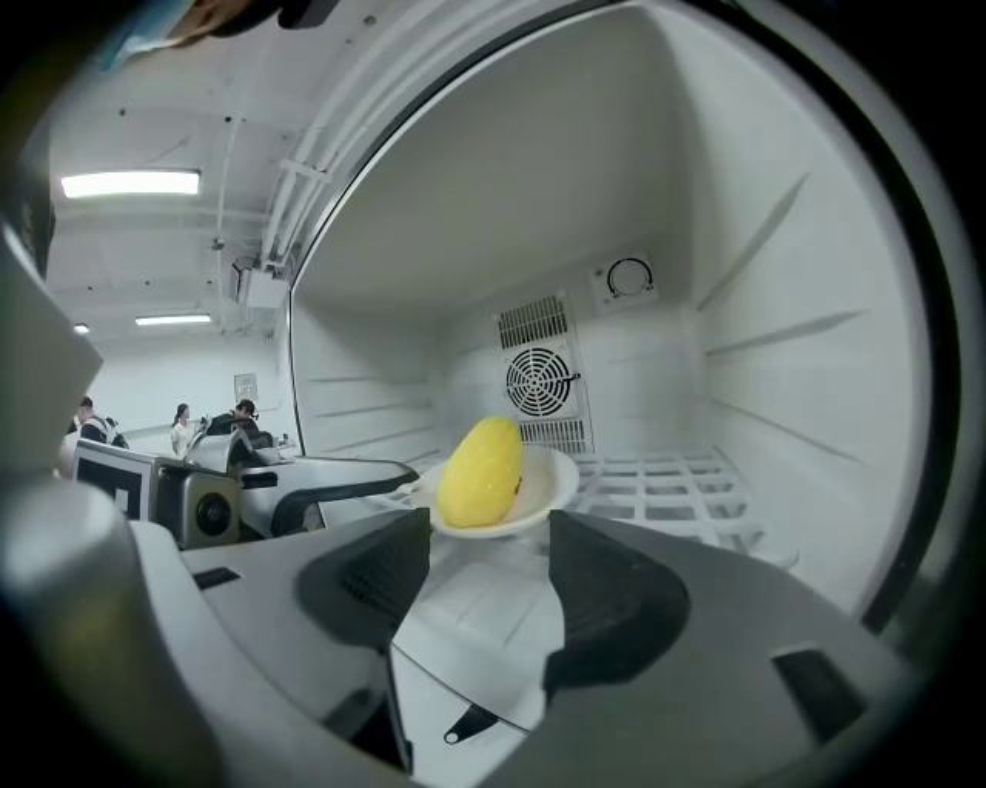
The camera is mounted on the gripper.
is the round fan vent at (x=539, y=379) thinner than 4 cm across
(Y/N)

N

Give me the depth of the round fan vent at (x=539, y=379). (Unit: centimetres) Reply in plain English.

It's roughly 26.8 cm from the lens.

